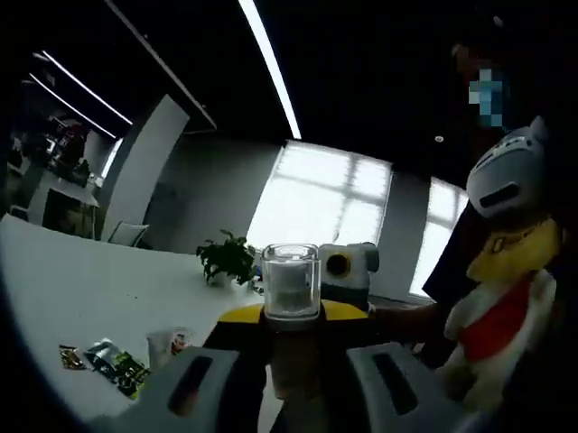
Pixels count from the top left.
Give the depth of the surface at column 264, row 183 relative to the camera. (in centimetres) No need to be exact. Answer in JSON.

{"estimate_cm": 286}

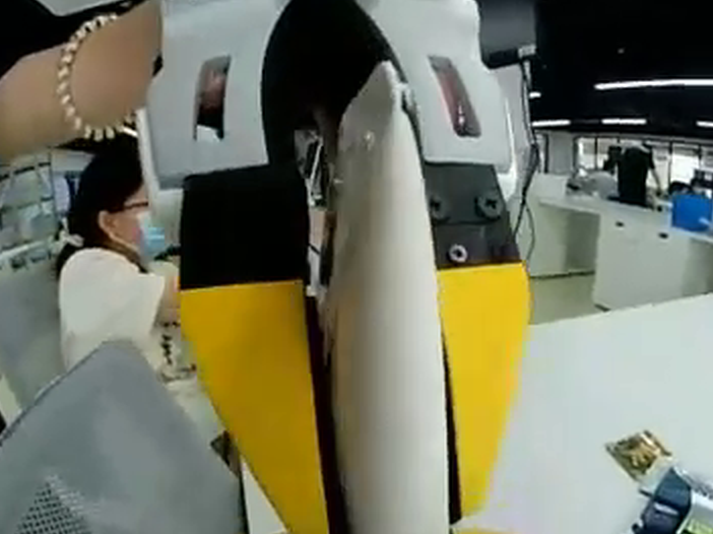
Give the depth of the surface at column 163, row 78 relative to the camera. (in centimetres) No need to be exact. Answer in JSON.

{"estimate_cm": 8}

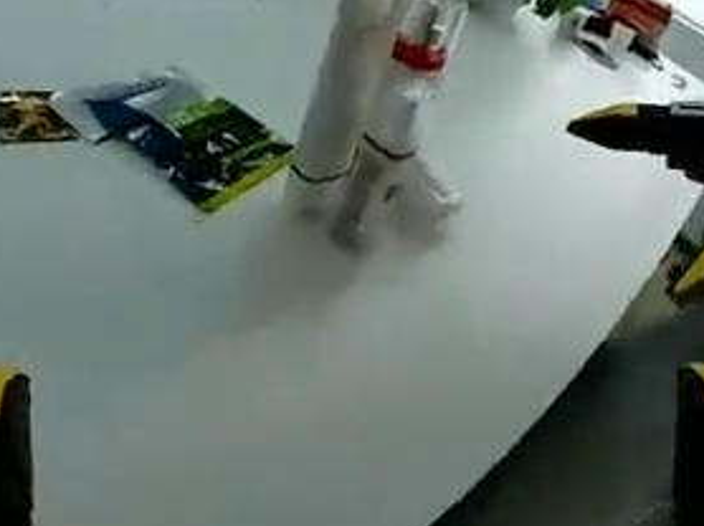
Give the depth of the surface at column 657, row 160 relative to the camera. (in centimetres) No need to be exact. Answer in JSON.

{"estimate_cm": 72}

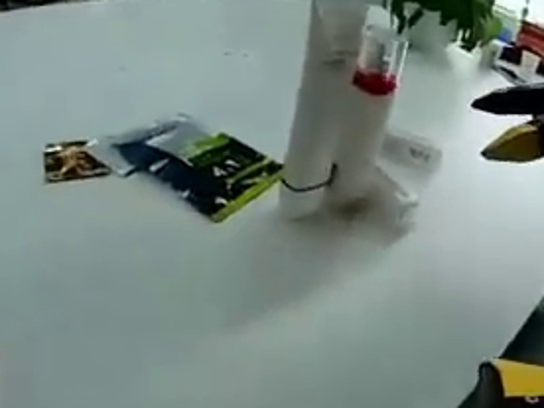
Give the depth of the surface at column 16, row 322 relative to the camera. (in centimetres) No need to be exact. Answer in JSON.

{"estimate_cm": 23}

